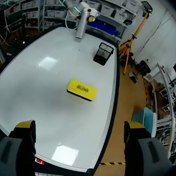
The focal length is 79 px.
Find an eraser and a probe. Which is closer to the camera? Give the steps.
Eraser: at (81, 90), depth ≈ 29.2 cm
Probe: at (81, 27), depth ≈ 36.6 cm
Compare the depths: 29.2 < 36.6
Answer: eraser
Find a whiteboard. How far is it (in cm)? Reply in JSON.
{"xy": [52, 63], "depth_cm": 35.4}
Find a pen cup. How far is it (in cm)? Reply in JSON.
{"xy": [103, 53], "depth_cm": 36.4}
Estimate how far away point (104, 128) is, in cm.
26.5
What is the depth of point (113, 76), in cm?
40.3
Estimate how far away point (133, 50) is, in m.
1.881
